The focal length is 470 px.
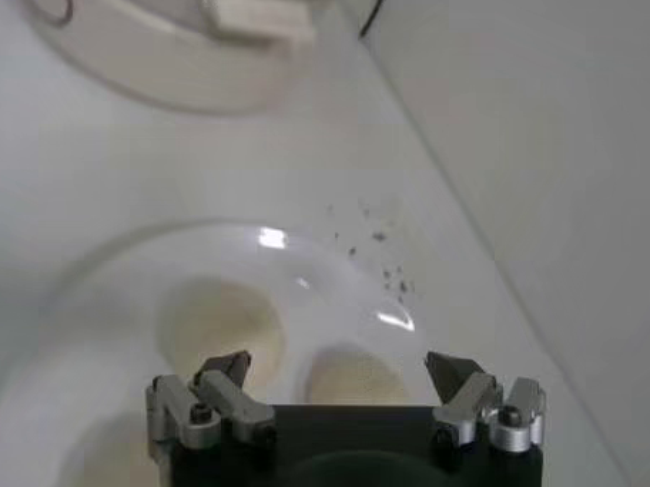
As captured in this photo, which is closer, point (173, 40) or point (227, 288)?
point (227, 288)

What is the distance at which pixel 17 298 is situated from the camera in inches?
10.59

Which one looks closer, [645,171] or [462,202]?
[645,171]

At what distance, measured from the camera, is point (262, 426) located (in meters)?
0.143

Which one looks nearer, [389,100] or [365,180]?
[365,180]

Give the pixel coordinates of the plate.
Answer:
(116,351)

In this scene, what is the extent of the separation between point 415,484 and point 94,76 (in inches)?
14.34

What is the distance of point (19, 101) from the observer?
0.325 m

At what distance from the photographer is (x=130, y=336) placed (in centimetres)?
29.3

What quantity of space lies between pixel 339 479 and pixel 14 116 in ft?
1.080

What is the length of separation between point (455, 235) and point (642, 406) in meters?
0.223

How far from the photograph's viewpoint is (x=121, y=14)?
0.387m

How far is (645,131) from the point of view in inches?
15.52

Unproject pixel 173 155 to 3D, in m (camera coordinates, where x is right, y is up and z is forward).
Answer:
(-0.117, 0.068, 0.359)

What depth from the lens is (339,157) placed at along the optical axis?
0.434 meters

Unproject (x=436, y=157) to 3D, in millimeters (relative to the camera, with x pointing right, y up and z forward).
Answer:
(117, 90, 494)

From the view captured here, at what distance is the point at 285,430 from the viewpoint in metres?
0.153

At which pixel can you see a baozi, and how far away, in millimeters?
(352, 373), 350 millimeters

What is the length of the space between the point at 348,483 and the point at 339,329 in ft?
0.765
